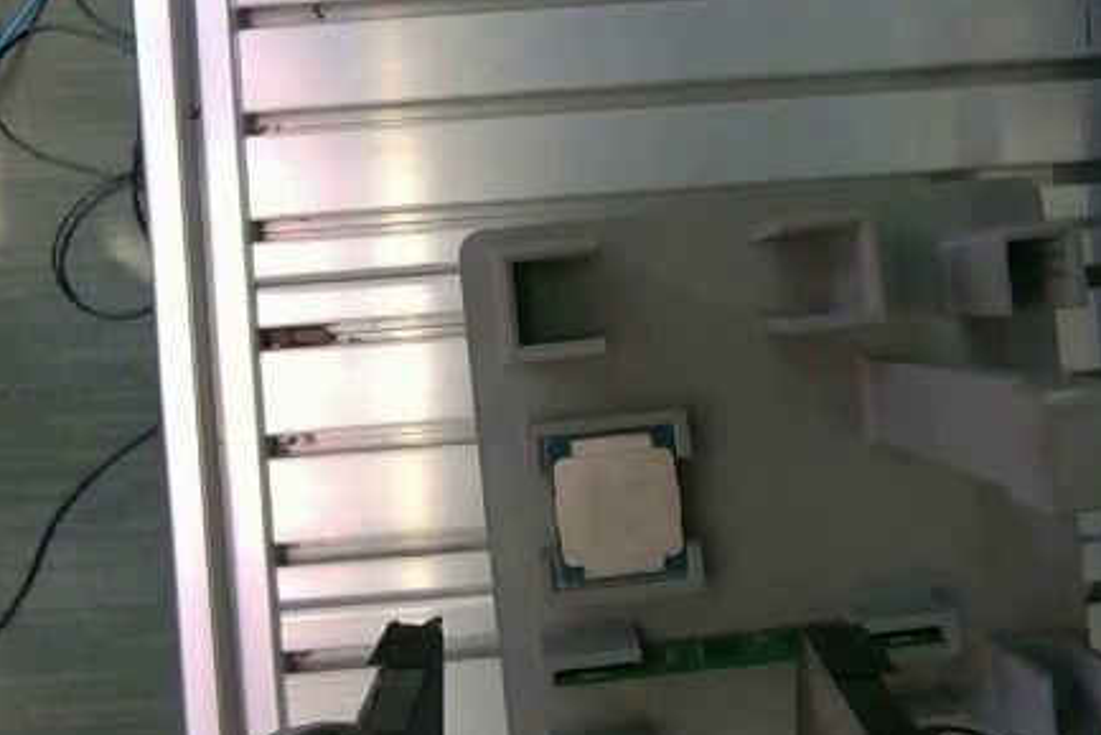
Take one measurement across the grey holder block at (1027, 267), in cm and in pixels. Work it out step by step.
Real size ≈ 4.5 cm
Edge pixels: (948, 279), (1081, 260)
Size in pixels = √((1081 − 948)² + (279 − 260)²) = 134 px
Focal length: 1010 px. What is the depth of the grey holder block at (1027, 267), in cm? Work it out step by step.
Distance = focal length × real size / size in pixels = 1010 × 4.5 / 134 = 33.9 cm
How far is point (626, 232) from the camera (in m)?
0.37
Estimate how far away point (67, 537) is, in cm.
118.7
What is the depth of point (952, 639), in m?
0.34
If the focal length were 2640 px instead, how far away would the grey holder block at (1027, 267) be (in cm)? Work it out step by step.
Distance = focal length × real size / size in pixels = 2640 × 4.5 / 134 = 88.7 cm
